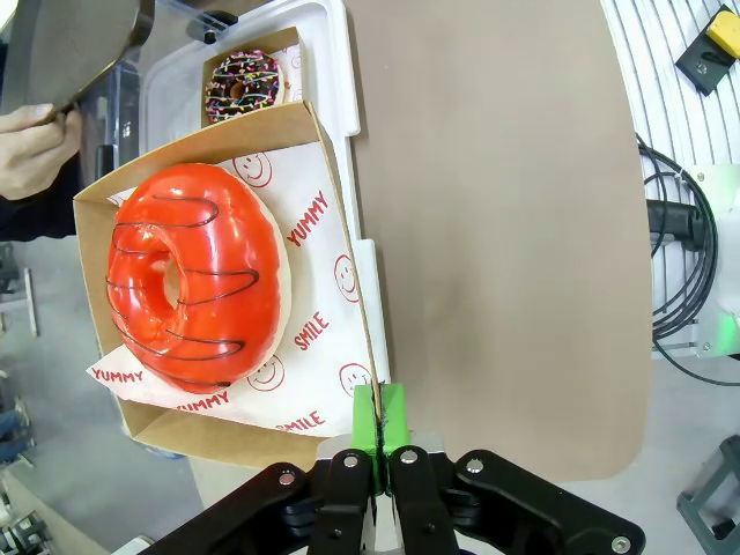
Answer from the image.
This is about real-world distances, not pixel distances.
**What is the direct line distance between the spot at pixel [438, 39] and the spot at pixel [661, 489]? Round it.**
~137 centimetres

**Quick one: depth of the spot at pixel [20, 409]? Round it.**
Roughly 277 centimetres from the viewpoint.

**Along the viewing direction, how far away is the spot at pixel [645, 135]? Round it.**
About 41 centimetres from the camera.

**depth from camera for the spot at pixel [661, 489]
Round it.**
Depth: 96 centimetres.

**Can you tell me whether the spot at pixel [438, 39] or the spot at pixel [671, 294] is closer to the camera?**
Should be the spot at pixel [438, 39].

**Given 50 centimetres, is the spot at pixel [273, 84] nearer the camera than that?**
Yes

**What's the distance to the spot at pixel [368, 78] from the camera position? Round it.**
38 centimetres or so.

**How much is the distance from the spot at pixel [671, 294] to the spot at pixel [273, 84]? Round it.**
About 50 centimetres, straight-line.

